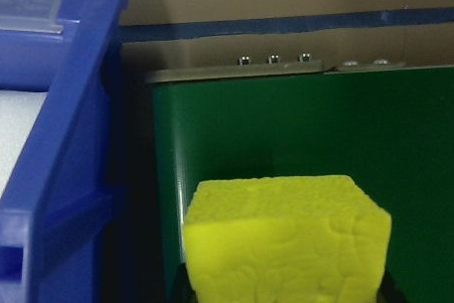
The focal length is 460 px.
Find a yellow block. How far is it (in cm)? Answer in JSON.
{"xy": [286, 251], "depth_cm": 13.1}
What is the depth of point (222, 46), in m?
0.274
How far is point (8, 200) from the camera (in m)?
0.138
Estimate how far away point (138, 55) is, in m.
0.272
